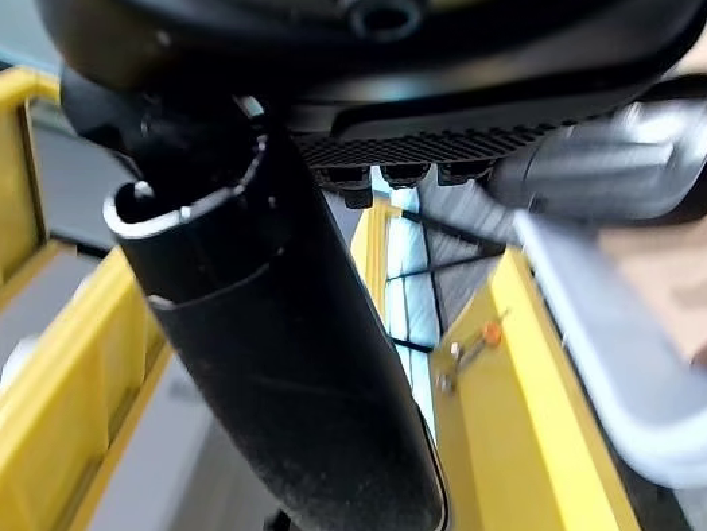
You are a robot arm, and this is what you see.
Estimate depth: the spot at (690, 6). Report lengths in centimetres.
=> 4.5 cm
Please tell me the depth of the spot at (383, 522) as seen from the camera. Report lengths in centimetres.
=> 7.5 cm
Work out how far the spot at (608, 183) is from the spot at (310, 142). Report lengths in centimetres.
=> 42.6 cm
